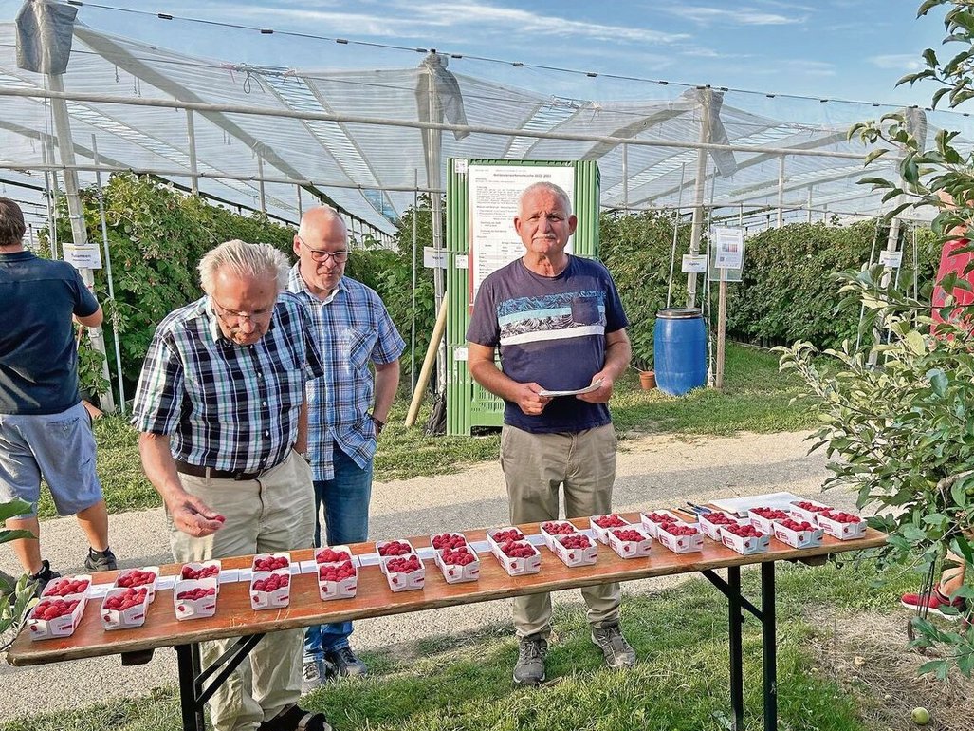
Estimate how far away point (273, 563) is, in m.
2.42
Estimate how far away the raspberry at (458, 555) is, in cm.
240.6
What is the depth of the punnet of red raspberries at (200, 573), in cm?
232.4
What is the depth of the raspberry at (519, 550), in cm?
246.3
